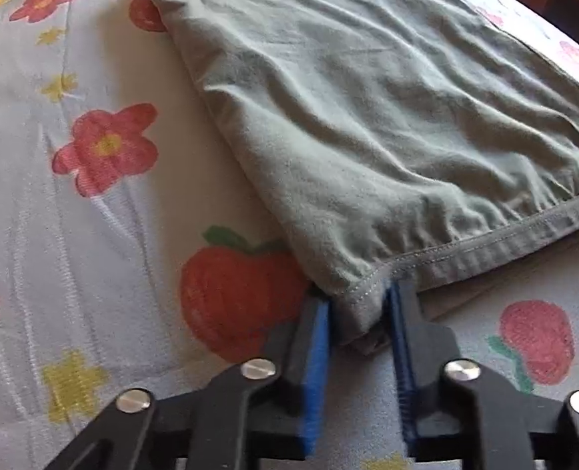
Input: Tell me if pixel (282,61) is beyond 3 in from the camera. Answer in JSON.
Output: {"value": true}
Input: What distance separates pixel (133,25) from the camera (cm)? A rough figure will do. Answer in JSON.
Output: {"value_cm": 22}
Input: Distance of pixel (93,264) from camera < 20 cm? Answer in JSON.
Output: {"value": true}
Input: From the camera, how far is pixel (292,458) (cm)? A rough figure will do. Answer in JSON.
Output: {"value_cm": 7}
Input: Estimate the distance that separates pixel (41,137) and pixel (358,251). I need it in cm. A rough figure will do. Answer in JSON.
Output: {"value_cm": 16}
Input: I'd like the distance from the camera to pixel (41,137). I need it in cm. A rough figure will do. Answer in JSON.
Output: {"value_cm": 17}
